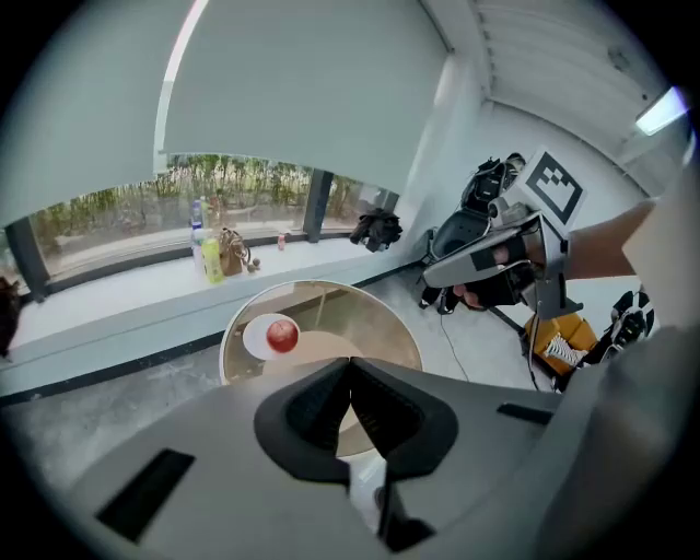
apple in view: yes
